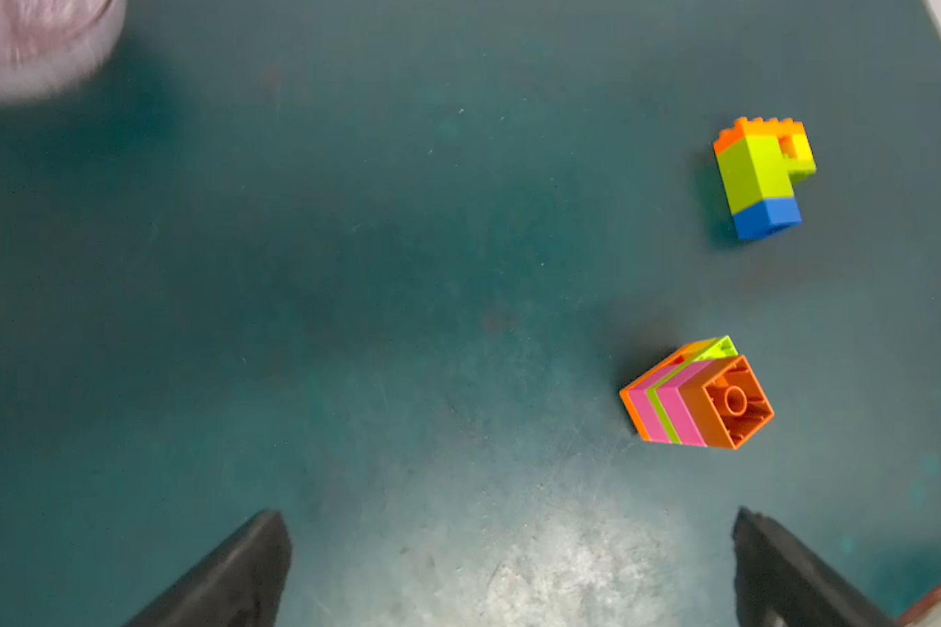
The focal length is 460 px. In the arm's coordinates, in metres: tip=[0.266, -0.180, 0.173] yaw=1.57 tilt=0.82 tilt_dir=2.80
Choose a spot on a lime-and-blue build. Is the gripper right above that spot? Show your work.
Lime-and-blue build: pixel (761, 150)
Where the gripper would land: (412, 474)
Error right in the image ≈ 0.235 m
Error up in the image ≈ 0.204 m
Image right, in the arm's axes = (cos(yaw), sin(yaw)) = (cos(1.57), sin(1.57)) = (0.001, 1.000)
Image up, in the arm's axes = (-sin(yaw), cos(yaw)) = (-1.000, 0.001)
Move = error right × image right + error up × image up = 0.235 × (0.001, 1.000) + 0.204 × (-1.000, 0.001) = (-0.204, 0.235) m
Goal = tip + move = (0.266, -0.180) + (-0.204, 0.235) = (0.062, 0.055) m
Distance to move = √((-0.204)² + 0.235²) = 0.311 m
Lined up (within 0.02 m)? 0.311 ≥ 0.02, so no
